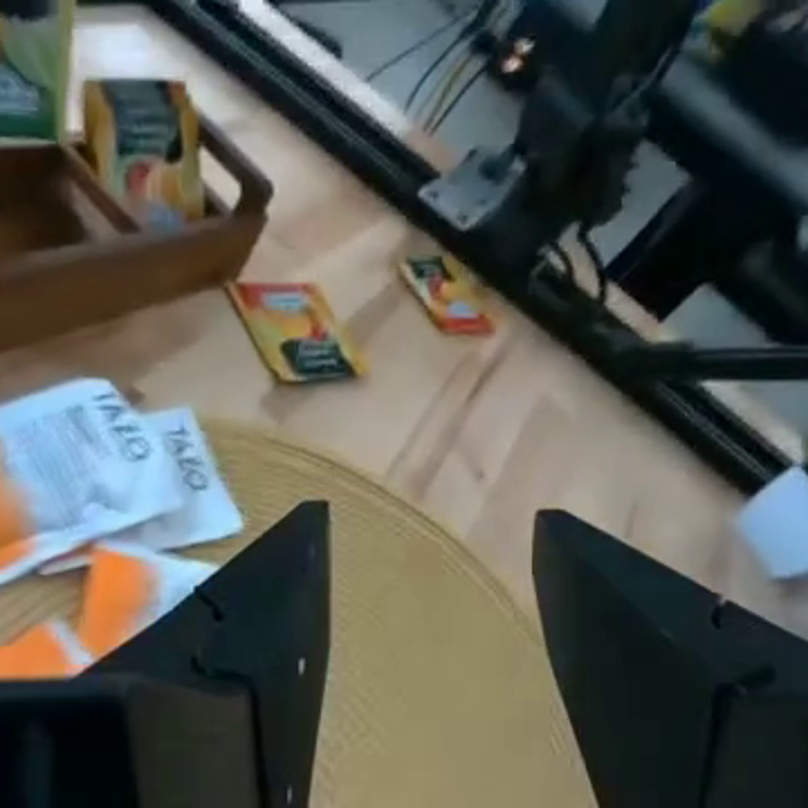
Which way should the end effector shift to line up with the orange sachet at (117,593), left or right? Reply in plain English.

The orange sachet at (117,593) lies to the gripper's left.

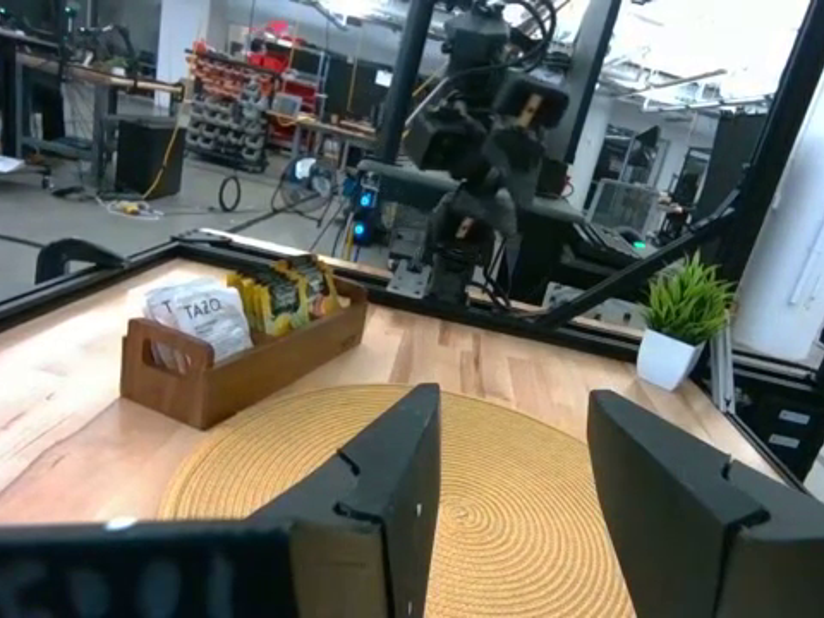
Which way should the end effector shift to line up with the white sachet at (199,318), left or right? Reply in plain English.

The white sachet at (199,318) lies to the gripper's left.

